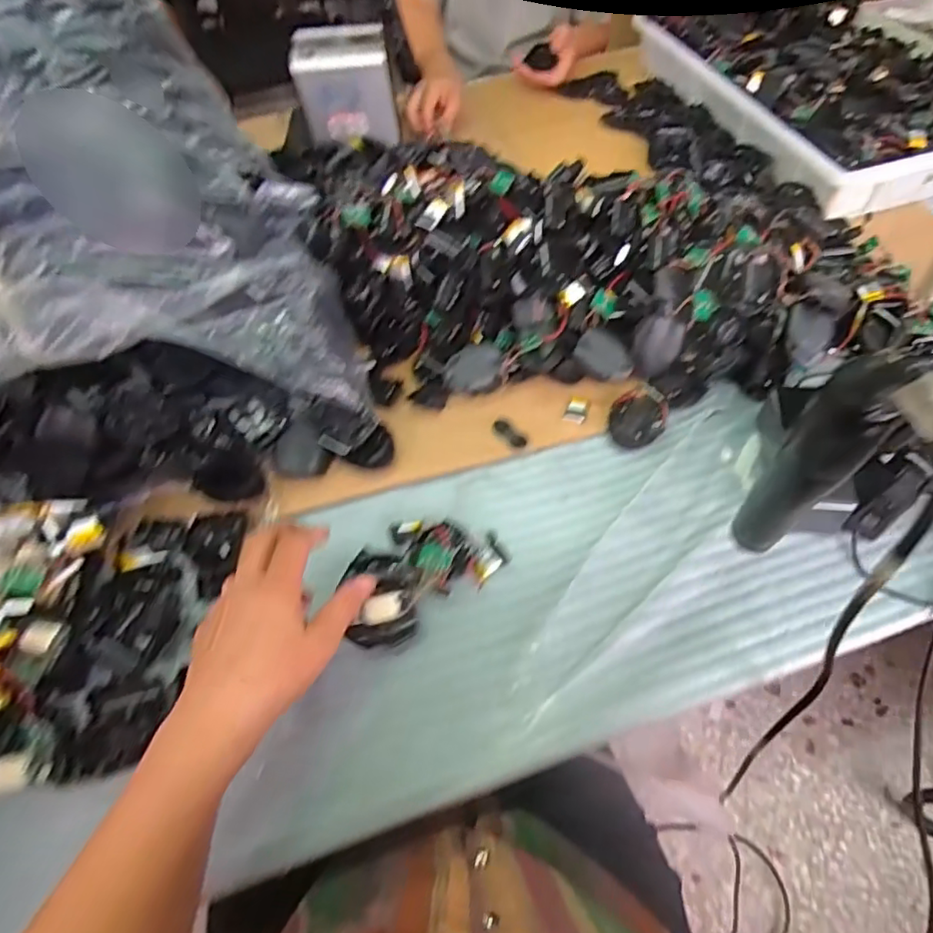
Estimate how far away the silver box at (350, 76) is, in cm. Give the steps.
Endpoints: (344, 24), (344, 141)
Physical size ≈ 16.4 cm
Size in pixels = 141 - 24 = 117 px
Focal length ≈ 590 px
Depth = focal length × physical size / size in pixels = 590 × 16.4 / 117 = 82.7 cm
